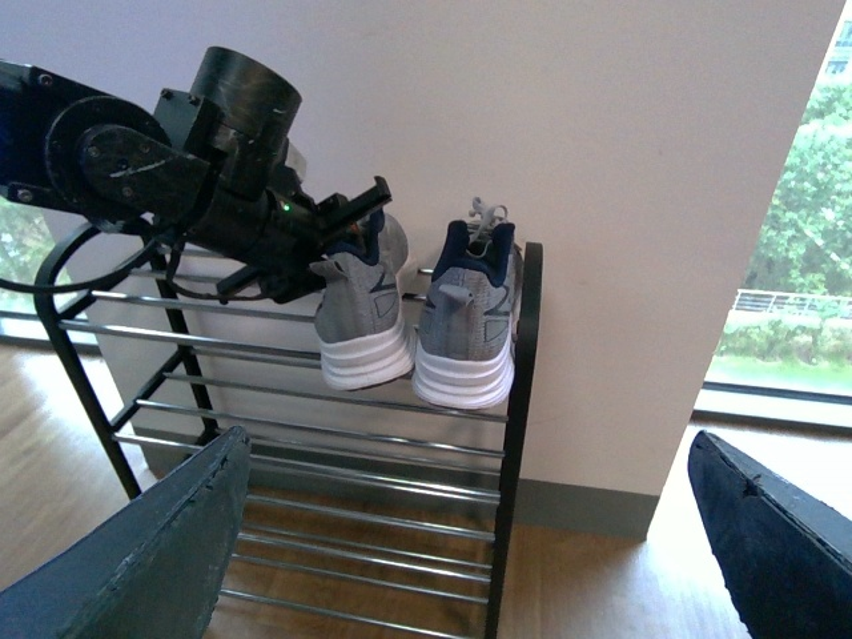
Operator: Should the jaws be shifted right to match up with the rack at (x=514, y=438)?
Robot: yes
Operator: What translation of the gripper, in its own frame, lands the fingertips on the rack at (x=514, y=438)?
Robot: right: 7.5 centimeters, down: 27.8 centimeters, forward: 30.9 centimeters
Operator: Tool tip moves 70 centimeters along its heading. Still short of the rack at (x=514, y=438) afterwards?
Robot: no
